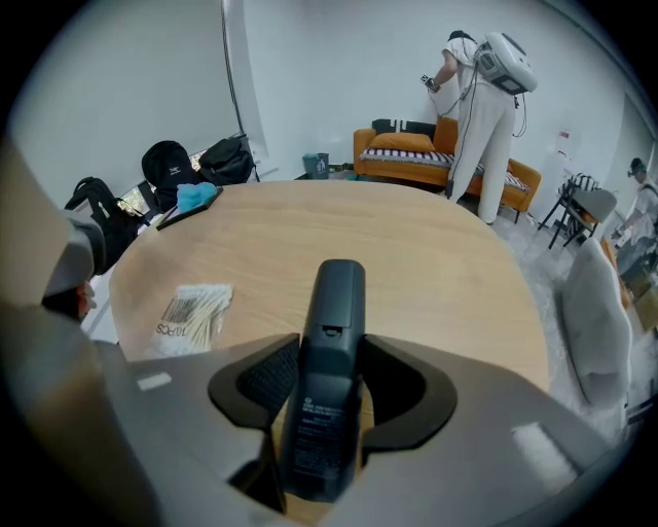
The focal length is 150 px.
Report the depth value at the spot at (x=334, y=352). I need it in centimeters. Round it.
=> roughly 9 centimeters
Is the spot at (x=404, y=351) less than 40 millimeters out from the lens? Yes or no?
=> no
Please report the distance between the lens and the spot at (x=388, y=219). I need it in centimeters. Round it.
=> roughly 22 centimeters
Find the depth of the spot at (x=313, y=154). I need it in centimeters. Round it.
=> roughly 151 centimeters
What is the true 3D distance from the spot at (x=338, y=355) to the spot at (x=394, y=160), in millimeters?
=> roughly 1446 millimeters
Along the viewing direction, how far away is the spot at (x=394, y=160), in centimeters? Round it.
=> roughly 110 centimeters
